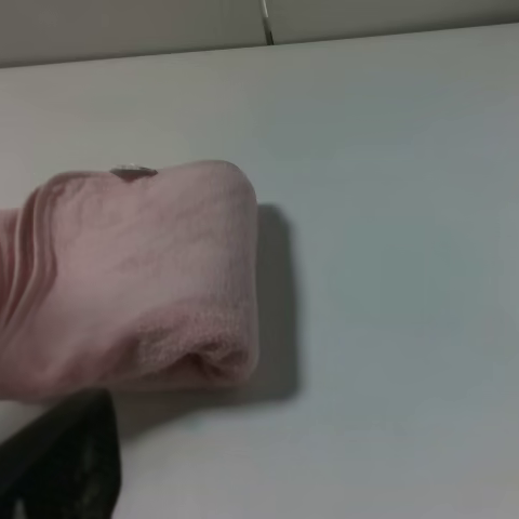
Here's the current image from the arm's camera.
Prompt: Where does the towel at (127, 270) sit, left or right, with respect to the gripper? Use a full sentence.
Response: To bring the tool in line with the towel at (127, 270), nudge it left.

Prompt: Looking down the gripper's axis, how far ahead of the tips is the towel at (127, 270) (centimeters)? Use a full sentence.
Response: For the fingertips to be even with the towel at (127, 270), the arm must advance 26.7 cm.

